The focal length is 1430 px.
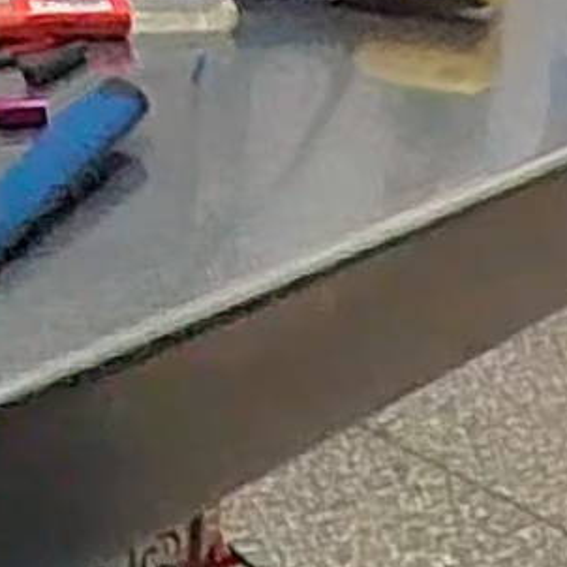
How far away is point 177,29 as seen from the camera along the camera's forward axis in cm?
46.4

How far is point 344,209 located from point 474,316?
7.25 inches

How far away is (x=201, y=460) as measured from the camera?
0.327 metres

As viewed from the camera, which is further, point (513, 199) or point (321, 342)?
point (513, 199)

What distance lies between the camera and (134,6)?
45.8cm

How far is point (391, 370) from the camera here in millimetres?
361

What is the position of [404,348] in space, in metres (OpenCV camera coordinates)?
(0.031, 0.017, 0.362)

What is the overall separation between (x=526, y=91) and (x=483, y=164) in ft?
0.123

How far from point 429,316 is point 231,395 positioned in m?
0.068

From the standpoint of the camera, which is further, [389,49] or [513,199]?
[389,49]

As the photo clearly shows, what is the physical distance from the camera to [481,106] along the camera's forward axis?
533mm

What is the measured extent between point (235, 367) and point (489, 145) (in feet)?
0.873

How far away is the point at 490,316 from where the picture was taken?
1.269 feet

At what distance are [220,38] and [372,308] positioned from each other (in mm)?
160

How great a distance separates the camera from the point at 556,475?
1.439 meters

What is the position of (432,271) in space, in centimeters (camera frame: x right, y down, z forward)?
(3.8, -0.3, 36.0)

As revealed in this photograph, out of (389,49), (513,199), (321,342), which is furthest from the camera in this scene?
(389,49)

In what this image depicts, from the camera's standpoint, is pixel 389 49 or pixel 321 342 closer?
pixel 321 342

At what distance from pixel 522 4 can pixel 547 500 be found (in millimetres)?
971

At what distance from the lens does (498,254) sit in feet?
1.241

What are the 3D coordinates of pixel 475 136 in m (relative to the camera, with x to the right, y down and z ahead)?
(0.074, -0.056, 0.546)

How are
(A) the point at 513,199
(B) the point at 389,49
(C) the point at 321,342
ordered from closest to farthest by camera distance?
(C) the point at 321,342, (A) the point at 513,199, (B) the point at 389,49

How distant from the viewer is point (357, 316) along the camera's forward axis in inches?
13.41
